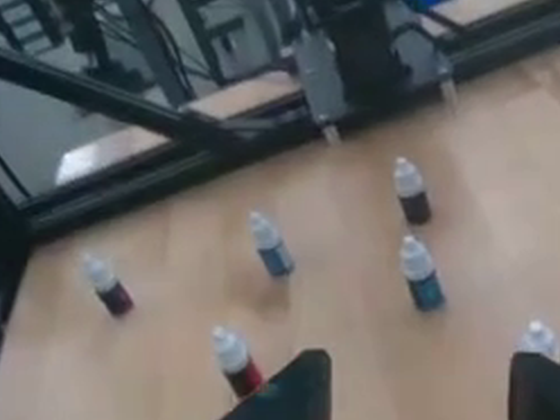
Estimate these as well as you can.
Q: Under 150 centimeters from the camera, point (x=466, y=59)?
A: Yes
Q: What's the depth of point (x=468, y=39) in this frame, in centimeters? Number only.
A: 67.8
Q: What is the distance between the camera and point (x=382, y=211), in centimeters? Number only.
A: 53.3
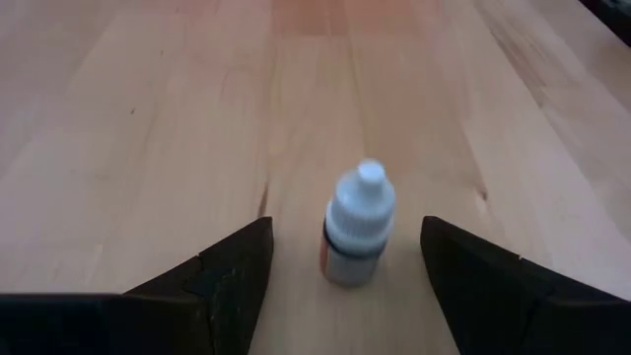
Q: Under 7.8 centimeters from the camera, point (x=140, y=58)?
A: No
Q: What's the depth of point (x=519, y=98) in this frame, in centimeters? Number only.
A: 16.9
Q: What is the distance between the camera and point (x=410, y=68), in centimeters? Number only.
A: 17.8
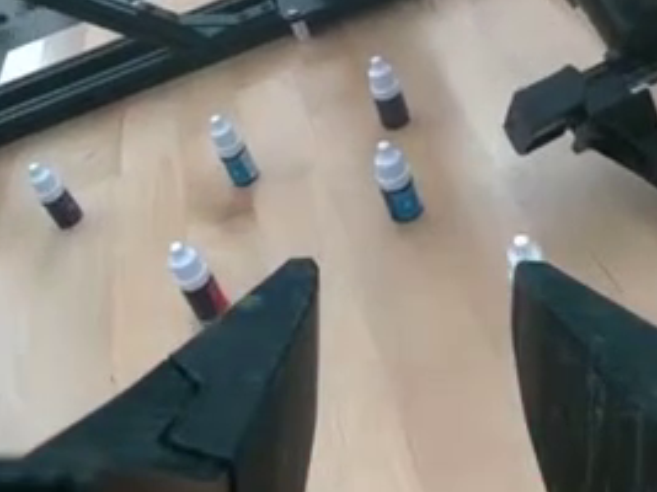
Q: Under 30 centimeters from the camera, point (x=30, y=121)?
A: No
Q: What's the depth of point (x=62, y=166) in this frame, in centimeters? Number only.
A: 60.9
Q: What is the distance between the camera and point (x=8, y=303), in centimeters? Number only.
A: 50.8
